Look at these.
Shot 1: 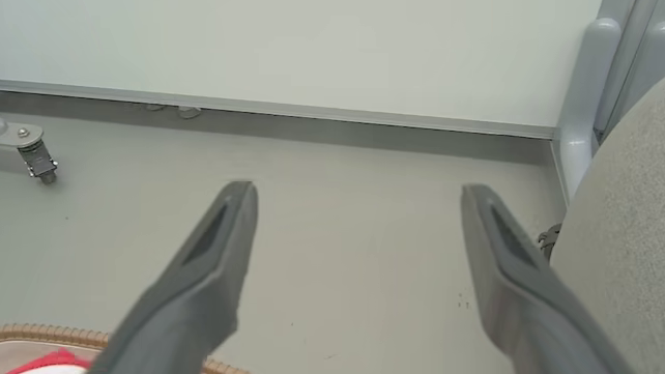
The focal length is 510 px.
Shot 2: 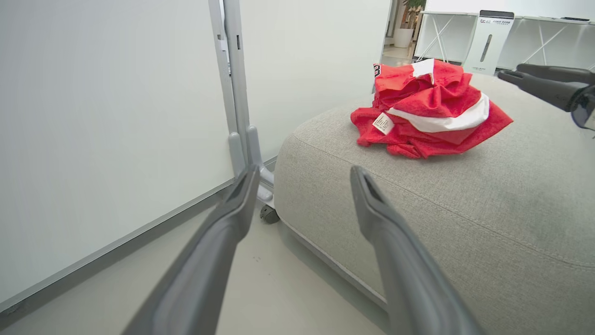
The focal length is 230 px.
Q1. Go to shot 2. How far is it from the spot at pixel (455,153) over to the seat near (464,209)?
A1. Approximately 3.4 inches

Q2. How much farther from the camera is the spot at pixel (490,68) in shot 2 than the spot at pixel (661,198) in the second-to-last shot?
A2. 93.4 inches

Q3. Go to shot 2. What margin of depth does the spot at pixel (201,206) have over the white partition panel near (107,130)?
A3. Approximately 11.6 inches

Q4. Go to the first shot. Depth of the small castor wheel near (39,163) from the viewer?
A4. Approximately 27.6 inches

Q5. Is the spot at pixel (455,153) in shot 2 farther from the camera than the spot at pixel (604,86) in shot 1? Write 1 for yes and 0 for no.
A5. 0

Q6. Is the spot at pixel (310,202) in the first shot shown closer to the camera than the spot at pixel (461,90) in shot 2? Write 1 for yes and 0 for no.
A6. 0

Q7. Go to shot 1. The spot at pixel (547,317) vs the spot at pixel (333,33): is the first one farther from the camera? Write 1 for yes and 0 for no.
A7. 0

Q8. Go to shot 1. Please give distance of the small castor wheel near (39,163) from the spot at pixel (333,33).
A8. Approximately 17.3 inches

